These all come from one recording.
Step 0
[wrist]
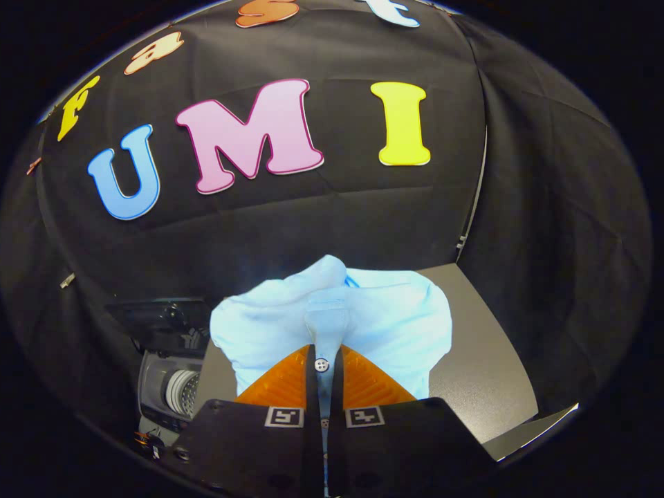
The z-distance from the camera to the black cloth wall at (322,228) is 26.2 inches.
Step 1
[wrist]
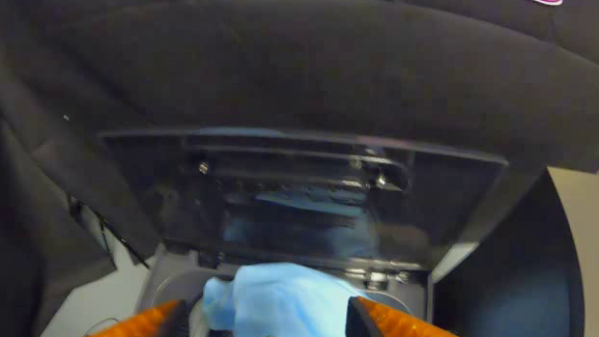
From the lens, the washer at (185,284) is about 15.0 inches away.
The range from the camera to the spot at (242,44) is 19.9 inches.
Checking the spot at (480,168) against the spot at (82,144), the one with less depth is the spot at (480,168).
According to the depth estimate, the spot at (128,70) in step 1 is 21.7 inches from the camera.
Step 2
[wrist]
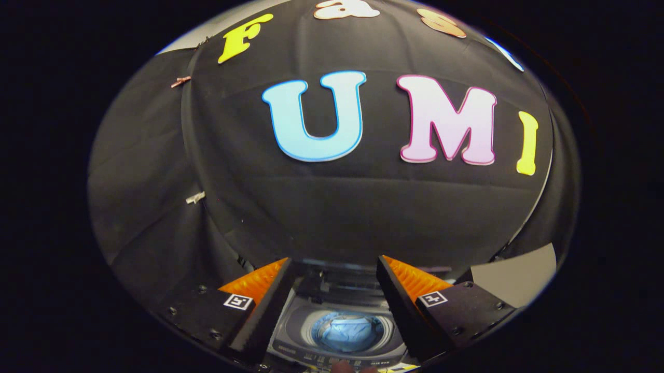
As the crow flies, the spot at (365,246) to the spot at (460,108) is 27.7 inches.
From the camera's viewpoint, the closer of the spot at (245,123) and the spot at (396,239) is the spot at (245,123).
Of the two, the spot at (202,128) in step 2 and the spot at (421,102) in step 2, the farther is the spot at (202,128) in step 2.
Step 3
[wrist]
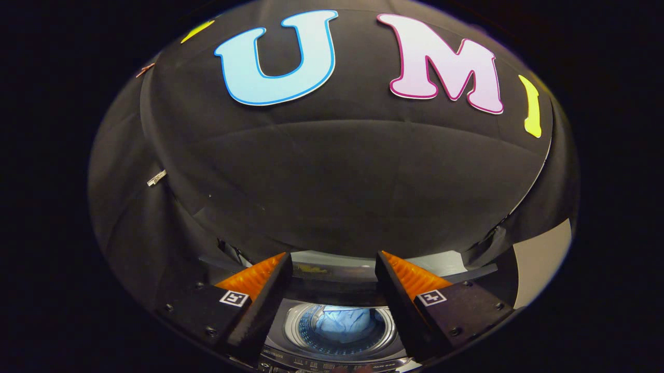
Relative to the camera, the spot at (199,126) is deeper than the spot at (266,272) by 10.2 inches.
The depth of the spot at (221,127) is 14.9 inches.
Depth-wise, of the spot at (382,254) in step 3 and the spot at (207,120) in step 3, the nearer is the spot at (382,254) in step 3.
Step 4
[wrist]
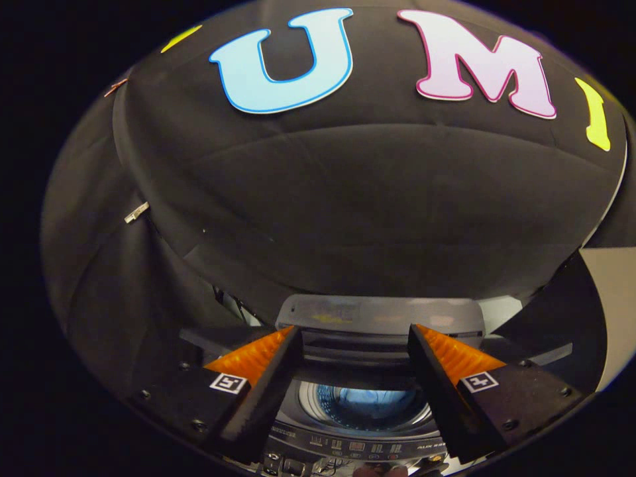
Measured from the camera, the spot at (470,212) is 17.3 inches away.
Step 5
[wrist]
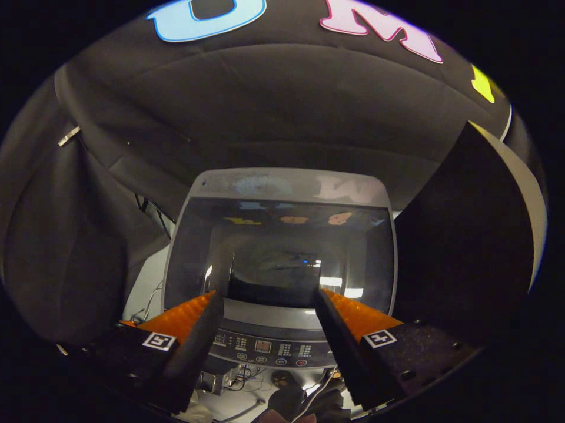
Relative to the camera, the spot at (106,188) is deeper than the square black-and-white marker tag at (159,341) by 22.0 inches.
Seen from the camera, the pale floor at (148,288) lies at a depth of 42.5 inches.
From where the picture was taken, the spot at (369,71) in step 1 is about 20.7 inches away.
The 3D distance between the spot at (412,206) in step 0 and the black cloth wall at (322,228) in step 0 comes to 11.3 inches.
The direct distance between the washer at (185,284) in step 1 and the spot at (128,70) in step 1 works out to 19.2 inches.
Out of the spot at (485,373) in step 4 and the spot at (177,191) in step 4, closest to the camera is the spot at (485,373) in step 4.
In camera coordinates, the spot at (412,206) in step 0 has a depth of 25.8 inches.
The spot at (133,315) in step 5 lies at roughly 37.9 inches from the camera.
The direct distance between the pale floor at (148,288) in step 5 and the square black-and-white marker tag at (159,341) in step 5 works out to 59.8 inches.
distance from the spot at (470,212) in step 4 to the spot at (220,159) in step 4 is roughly 26.1 inches
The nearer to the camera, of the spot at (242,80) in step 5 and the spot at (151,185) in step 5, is the spot at (242,80) in step 5.
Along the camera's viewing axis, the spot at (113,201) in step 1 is 37.2 inches out.
